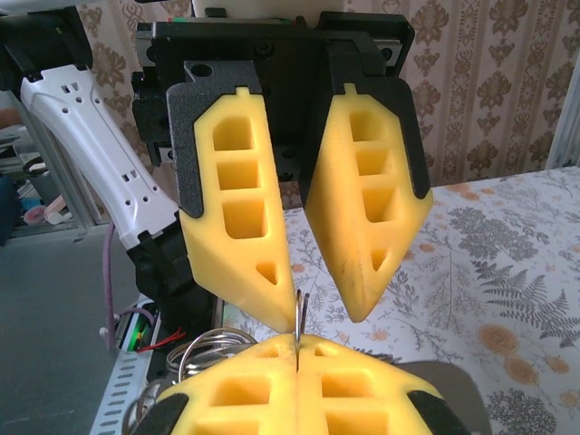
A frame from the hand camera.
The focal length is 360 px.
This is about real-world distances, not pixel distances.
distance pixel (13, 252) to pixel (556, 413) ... 86.5 cm.
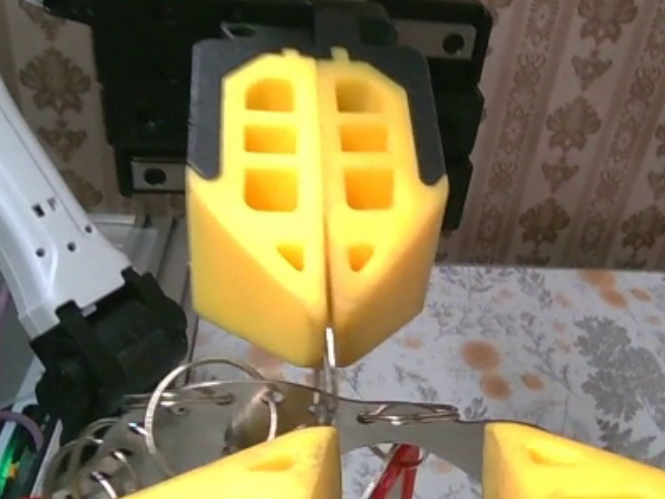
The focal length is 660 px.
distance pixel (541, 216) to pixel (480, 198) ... 8.8 cm.
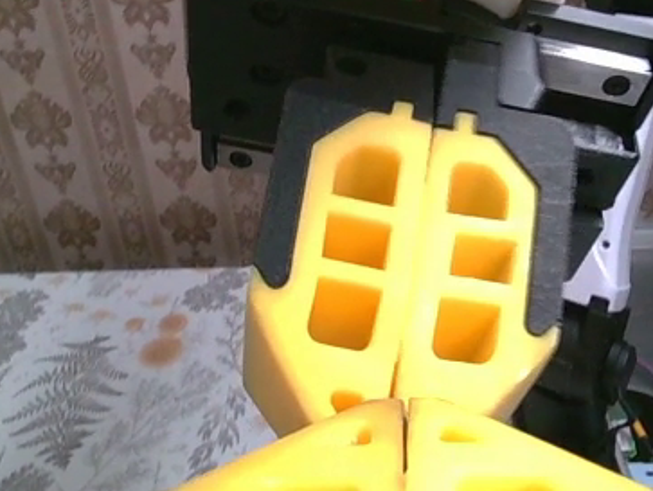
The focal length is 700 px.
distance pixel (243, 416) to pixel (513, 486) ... 56.5 cm.
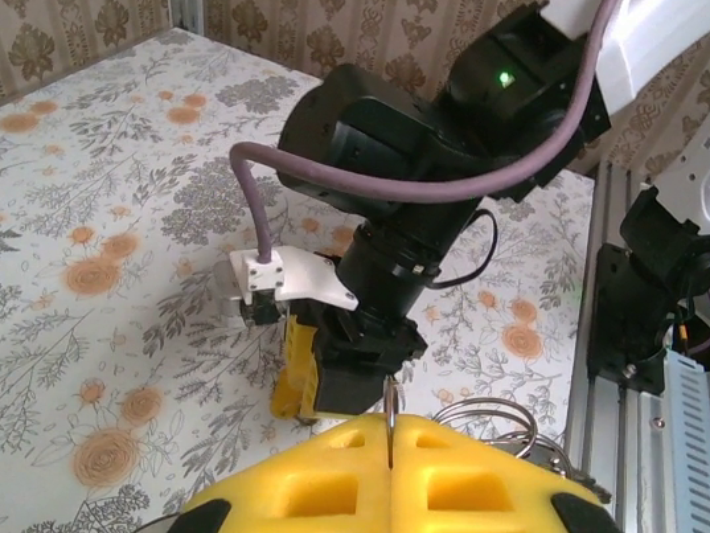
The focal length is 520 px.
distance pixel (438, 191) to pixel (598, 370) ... 35.3 cm.
